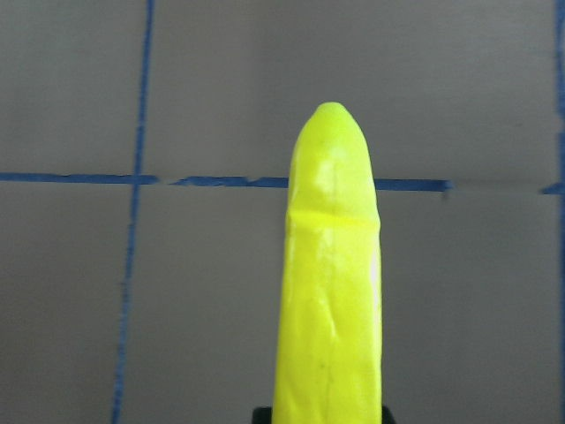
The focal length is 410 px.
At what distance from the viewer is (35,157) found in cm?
47.6

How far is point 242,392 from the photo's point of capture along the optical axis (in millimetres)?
377

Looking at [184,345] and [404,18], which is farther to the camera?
[184,345]

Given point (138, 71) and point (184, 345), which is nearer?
point (184, 345)

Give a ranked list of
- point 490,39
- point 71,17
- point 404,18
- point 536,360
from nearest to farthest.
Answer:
point 536,360
point 490,39
point 404,18
point 71,17

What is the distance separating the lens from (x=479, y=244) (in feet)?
1.101

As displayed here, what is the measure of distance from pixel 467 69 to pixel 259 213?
225mm

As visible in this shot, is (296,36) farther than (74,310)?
No

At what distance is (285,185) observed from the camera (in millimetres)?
388

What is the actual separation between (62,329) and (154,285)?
0.123 meters

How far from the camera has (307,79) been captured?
15.49 inches

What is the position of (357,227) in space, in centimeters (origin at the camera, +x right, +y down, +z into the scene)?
(2.3, 0.5, 12.6)

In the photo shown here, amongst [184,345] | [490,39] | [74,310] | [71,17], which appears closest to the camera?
[490,39]

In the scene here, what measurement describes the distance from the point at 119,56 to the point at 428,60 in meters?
0.330

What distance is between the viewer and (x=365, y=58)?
0.379 m

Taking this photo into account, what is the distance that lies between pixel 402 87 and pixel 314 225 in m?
0.284

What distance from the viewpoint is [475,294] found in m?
0.332

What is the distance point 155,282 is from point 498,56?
1.244ft

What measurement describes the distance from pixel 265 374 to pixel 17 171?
1.225ft

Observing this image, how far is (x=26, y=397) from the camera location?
0.443 meters

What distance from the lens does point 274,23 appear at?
410mm

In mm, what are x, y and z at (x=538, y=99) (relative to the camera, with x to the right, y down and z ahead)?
(210, -92, 336)

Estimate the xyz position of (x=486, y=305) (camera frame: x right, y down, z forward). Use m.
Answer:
(0.164, 0.076, 0.329)
